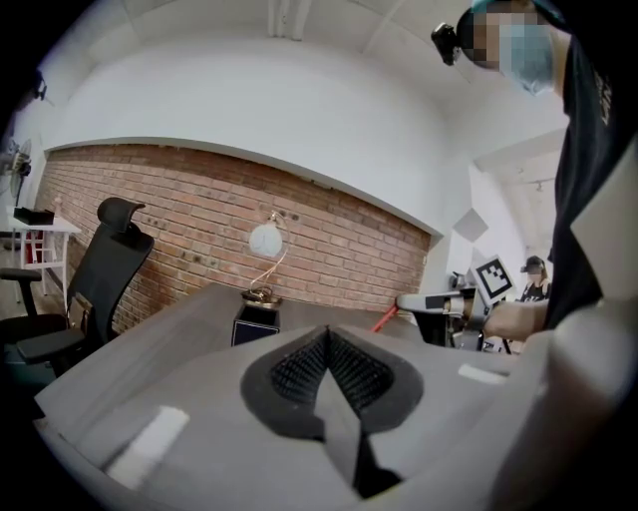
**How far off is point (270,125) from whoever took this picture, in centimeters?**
60.5

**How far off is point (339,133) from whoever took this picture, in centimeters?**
69.8

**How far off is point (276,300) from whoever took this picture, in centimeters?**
64.8

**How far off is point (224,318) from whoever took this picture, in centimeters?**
40.9

